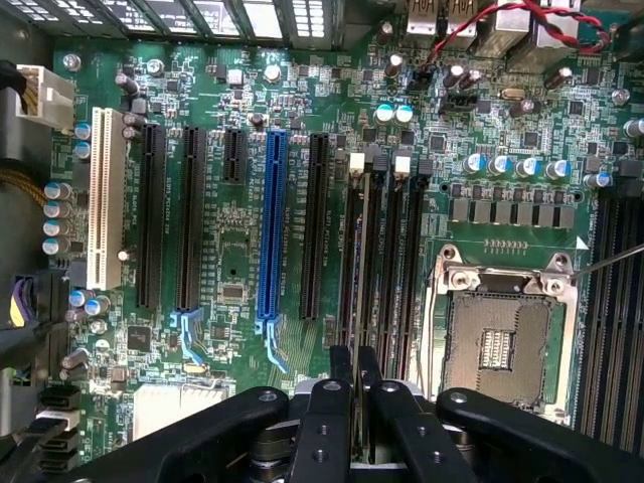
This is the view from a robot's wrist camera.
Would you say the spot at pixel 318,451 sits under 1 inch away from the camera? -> nope
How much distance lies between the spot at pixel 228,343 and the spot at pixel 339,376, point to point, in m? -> 0.094 metres
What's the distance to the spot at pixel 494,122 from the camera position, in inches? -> 7.6 inches
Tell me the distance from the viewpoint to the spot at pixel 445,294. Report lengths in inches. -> 7.8 inches
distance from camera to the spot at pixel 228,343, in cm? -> 20.3 centimetres
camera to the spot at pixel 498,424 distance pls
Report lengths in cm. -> 9.2 centimetres
